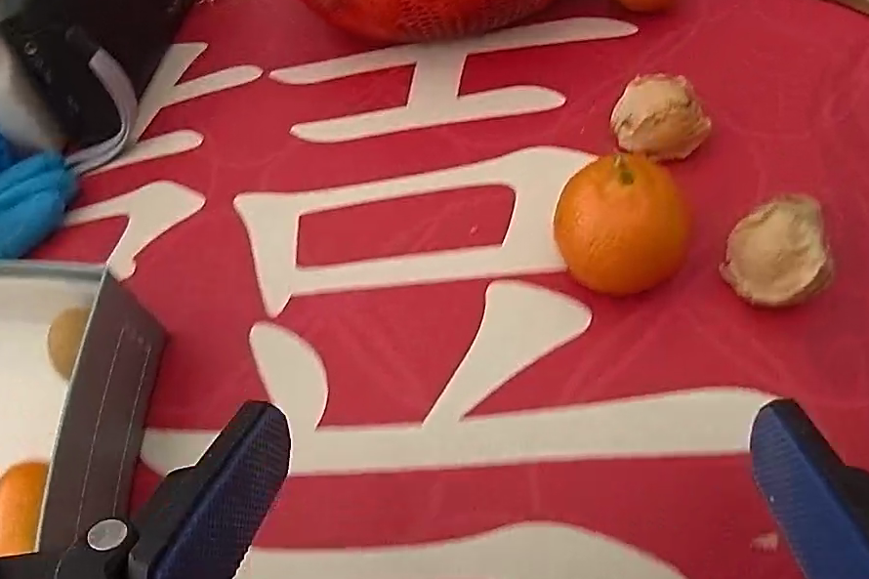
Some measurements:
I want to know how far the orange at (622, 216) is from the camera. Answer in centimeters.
14.2 centimeters.
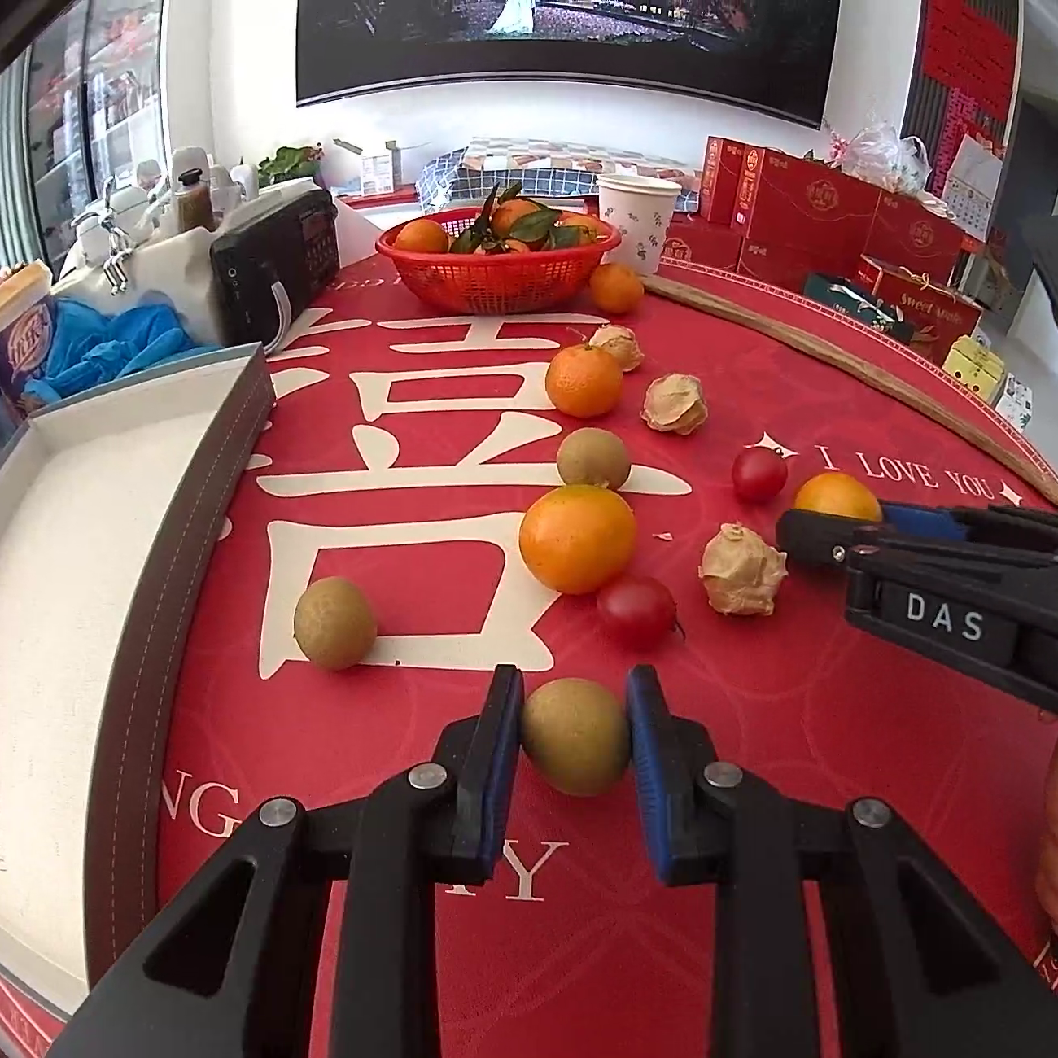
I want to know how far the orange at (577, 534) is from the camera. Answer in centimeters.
14.4 centimeters.
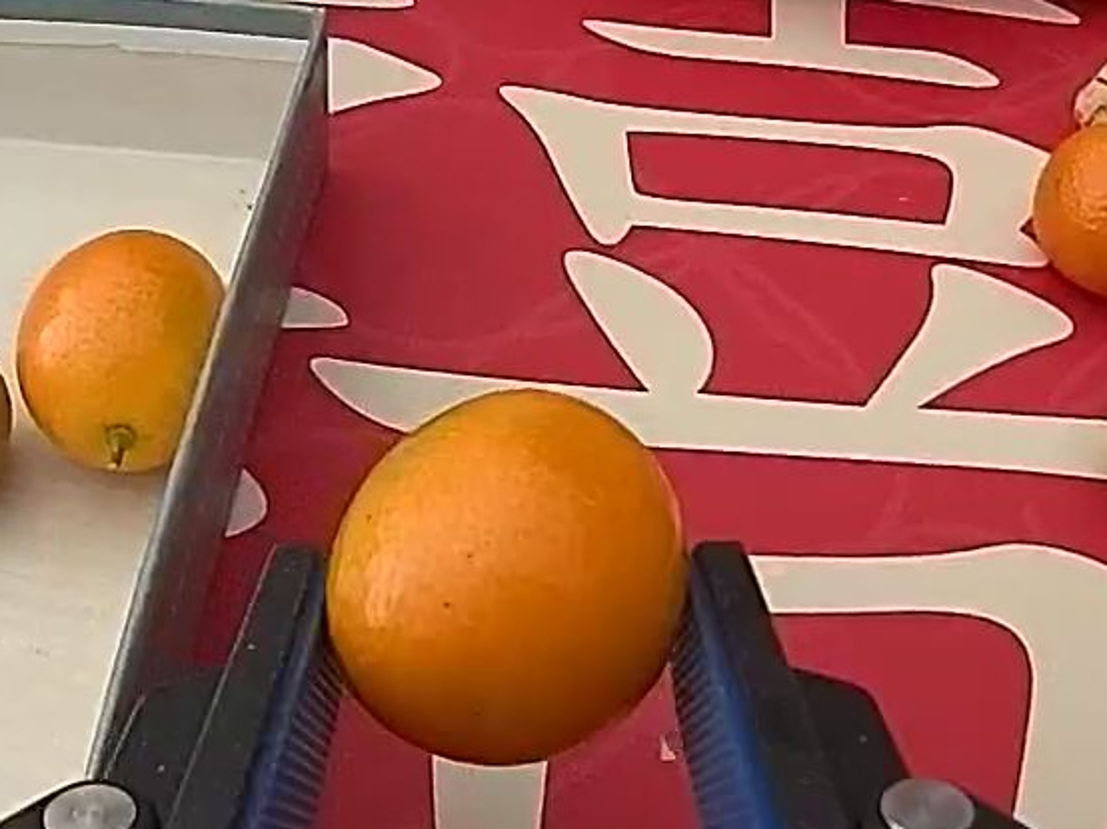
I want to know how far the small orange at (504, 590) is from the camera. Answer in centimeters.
10.2 centimeters.
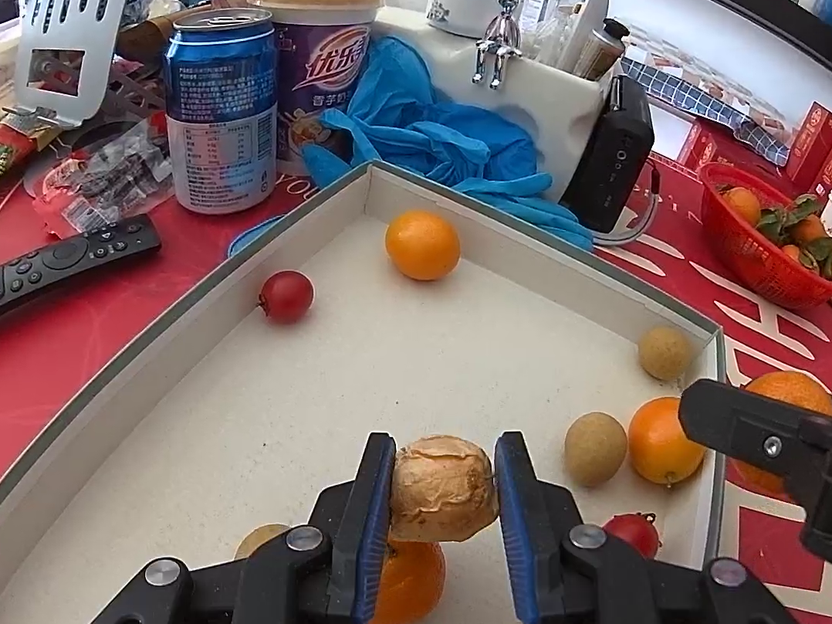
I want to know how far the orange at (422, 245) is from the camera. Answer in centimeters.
21.6 centimeters.
